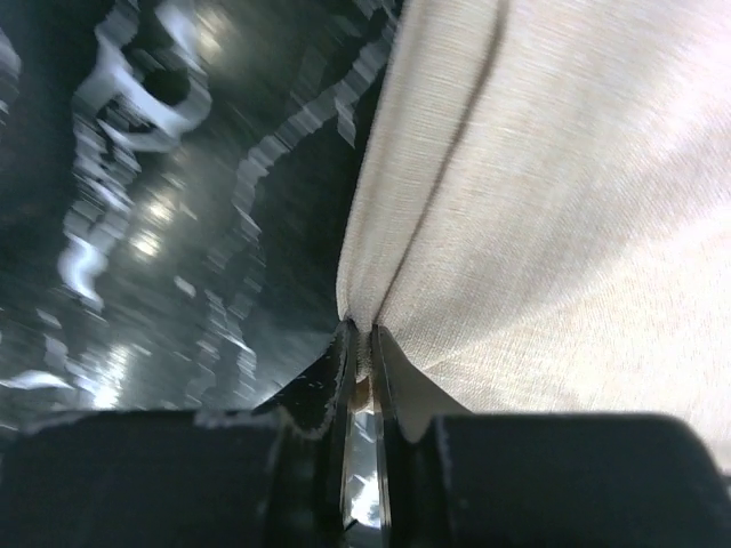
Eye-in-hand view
The point at column 527, row 292 lies at roughly 150 millimetres from the camera.
The camera is separated from the point at column 215, row 377 by 158 millimetres.
Of the point at column 674, row 95 and the point at column 703, row 424, the more remote from the camera is the point at column 703, row 424.
The point at column 302, row 218 appears at a camera distance of 135 millimetres.
The distance from the camera to the point at column 258, row 322 is 149 millimetres.
The depth of the point at column 640, row 376 is 169 millimetres.
The straight-line distance between the point at column 215, row 377 and the point at column 527, row 292 is 112 millimetres.
